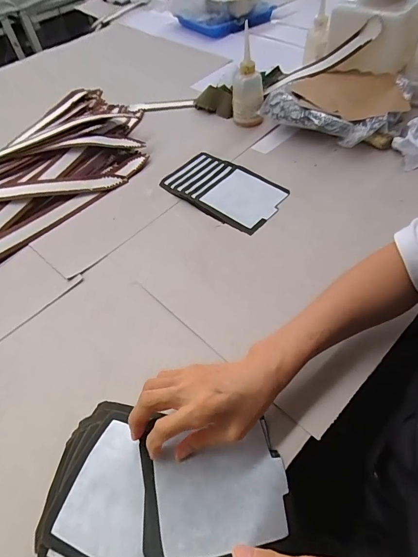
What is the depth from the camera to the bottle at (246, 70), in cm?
69.3
